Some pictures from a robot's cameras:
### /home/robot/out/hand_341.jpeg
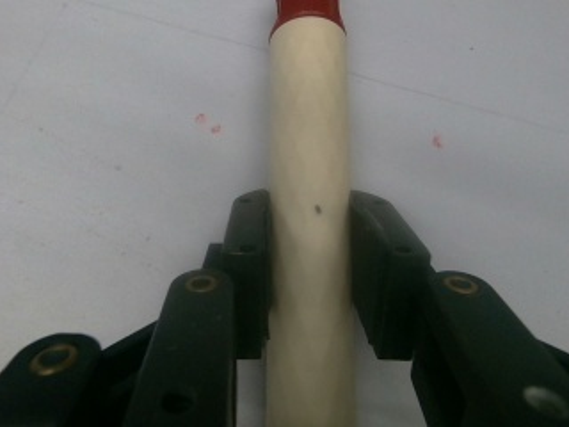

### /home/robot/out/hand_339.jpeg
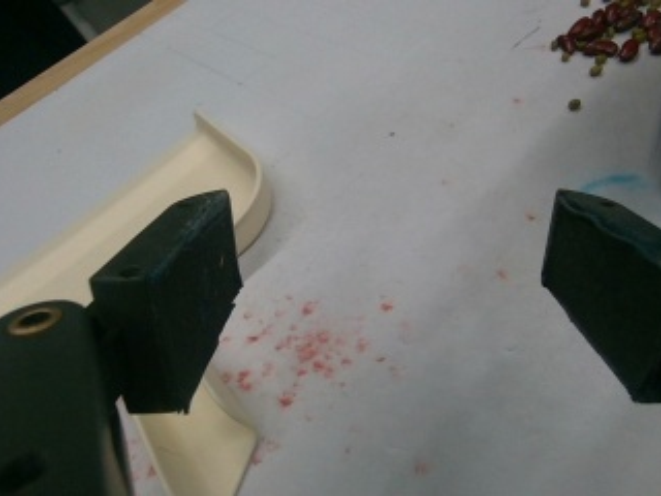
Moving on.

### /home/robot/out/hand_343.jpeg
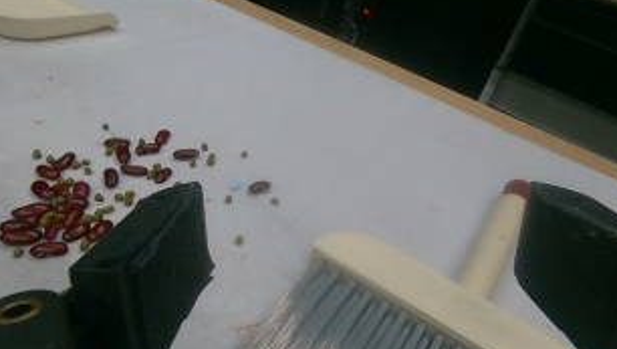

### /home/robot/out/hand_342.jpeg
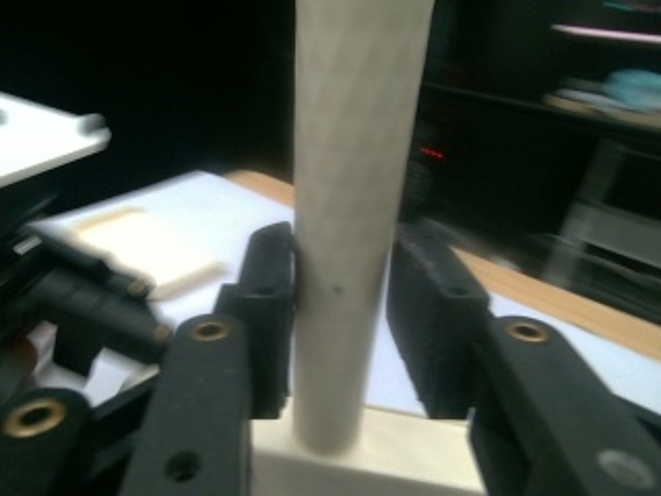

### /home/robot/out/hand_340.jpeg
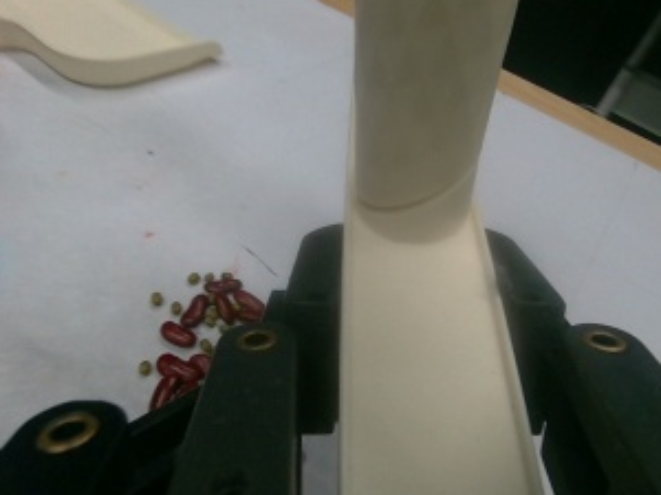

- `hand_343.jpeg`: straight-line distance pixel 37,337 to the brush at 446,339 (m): 0.180
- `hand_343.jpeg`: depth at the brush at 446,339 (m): 0.196
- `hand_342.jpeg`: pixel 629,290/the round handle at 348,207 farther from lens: pixel 629,290
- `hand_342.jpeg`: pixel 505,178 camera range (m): 1.780
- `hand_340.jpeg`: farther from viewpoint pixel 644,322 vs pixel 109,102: pixel 109,102
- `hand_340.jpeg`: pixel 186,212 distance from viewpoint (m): 0.243
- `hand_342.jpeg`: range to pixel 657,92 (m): 1.126
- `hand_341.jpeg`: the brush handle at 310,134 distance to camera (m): 0.092
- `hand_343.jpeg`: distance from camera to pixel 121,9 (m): 0.489
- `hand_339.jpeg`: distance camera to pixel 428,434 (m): 0.145
